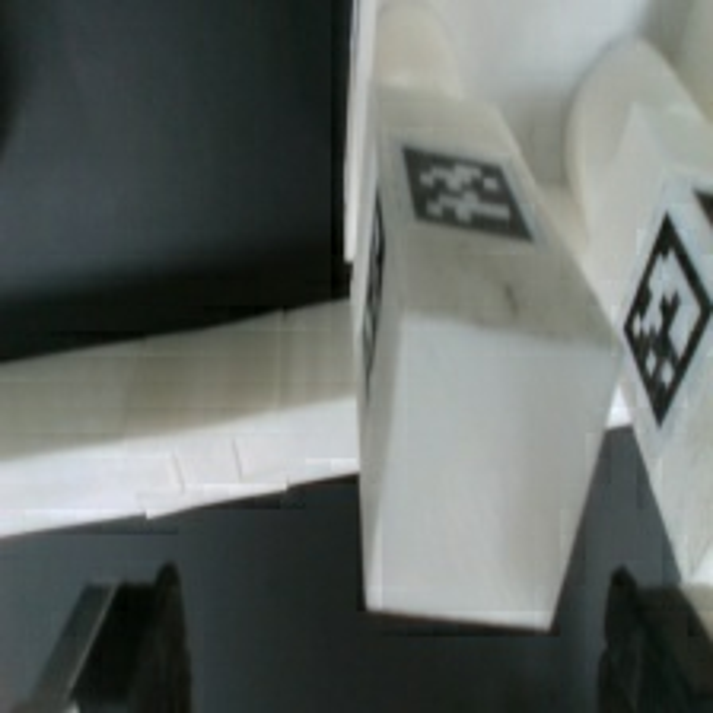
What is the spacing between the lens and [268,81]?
0.15m

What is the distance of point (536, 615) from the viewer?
8.1cm

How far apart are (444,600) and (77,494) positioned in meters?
0.14

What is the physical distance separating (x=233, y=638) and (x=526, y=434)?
0.22m

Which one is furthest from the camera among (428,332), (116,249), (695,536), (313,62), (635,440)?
(635,440)

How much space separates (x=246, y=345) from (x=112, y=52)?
0.06 meters

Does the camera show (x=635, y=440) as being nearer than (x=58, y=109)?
No

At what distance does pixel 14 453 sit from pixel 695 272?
0.638 ft

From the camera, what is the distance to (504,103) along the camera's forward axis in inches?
6.04

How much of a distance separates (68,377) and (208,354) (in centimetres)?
5.0

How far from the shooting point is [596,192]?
14.3cm

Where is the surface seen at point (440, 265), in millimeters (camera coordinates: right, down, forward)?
(11, -7, 70)

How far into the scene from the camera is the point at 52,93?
0.490ft

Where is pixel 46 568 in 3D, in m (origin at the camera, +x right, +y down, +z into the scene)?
(-0.141, 0.055, 0.226)

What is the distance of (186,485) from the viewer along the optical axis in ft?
0.55

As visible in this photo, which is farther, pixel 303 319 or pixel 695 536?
pixel 303 319

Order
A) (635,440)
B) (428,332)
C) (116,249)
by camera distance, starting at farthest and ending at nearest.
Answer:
(635,440)
(116,249)
(428,332)

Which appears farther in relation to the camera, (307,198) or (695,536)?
(307,198)

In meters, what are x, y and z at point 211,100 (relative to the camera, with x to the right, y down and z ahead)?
(-0.045, -0.043, 0.152)

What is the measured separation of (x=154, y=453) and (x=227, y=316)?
0.04 metres

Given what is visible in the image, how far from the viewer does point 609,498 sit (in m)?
0.23

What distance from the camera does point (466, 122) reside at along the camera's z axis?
0.11 metres

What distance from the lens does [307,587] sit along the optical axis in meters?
0.24
